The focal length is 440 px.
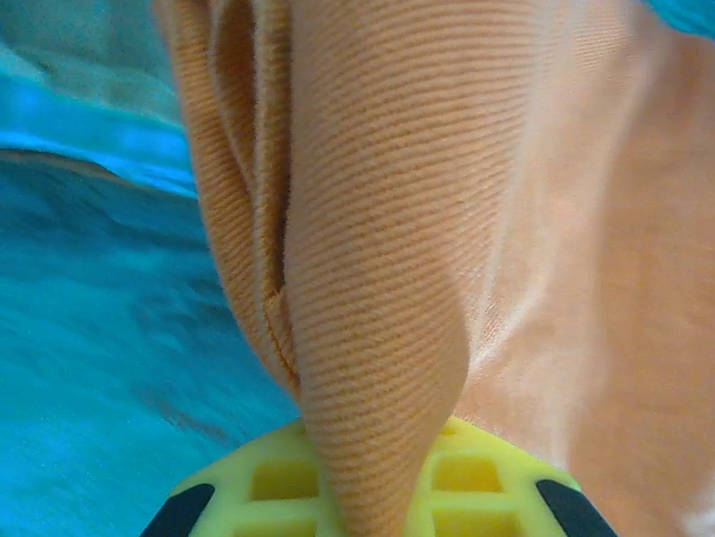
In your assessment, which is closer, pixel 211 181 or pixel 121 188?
pixel 211 181

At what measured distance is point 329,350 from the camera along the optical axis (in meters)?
0.06

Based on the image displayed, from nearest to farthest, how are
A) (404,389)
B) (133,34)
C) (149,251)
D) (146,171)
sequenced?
(404,389) < (133,34) < (146,171) < (149,251)

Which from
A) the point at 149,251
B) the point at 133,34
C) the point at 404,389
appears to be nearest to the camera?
the point at 404,389

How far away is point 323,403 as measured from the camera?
57mm

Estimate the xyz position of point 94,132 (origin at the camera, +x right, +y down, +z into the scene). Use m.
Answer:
(-0.135, -0.069, 0.218)

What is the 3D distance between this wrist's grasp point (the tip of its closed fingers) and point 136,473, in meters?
0.26

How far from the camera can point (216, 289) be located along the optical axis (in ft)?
1.08

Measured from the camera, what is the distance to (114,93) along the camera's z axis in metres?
0.20

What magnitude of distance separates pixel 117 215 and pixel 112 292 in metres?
0.06

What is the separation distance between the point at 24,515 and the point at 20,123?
225 mm

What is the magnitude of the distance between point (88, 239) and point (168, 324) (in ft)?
0.26

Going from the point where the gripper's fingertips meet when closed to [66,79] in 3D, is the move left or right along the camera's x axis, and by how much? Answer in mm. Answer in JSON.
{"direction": "left", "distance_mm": 133}

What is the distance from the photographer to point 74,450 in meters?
0.27

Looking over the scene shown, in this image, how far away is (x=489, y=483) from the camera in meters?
0.06

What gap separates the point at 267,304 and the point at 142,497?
293 millimetres

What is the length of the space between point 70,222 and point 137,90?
0.14 m

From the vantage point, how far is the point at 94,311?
0.969 feet

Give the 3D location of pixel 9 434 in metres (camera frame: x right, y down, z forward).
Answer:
(-0.215, 0.100, 0.263)

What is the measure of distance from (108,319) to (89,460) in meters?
0.09

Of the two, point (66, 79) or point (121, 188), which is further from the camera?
point (121, 188)

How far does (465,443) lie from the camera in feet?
0.24

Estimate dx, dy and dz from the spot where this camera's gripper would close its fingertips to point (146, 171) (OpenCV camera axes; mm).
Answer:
(-121, -89, 149)

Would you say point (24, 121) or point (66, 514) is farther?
point (66, 514)

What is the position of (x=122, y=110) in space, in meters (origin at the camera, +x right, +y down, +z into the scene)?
(-0.121, -0.080, 0.218)

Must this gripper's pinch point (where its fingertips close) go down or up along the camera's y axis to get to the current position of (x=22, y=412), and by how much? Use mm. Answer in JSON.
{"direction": "down", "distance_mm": 53}

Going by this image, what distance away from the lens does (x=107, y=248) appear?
0.31 m
